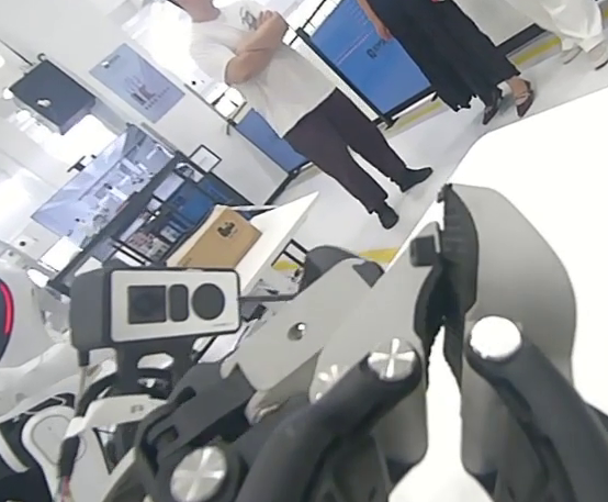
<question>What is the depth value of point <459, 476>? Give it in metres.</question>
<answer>about 0.341 m</answer>
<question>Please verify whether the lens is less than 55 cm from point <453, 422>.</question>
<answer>yes</answer>
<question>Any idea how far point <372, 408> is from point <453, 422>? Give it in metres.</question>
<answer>about 0.335 m</answer>
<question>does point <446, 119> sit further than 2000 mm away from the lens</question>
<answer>yes</answer>
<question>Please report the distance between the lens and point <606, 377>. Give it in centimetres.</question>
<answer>about 28.1 cm</answer>
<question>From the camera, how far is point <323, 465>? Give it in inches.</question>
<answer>about 3.0 in</answer>
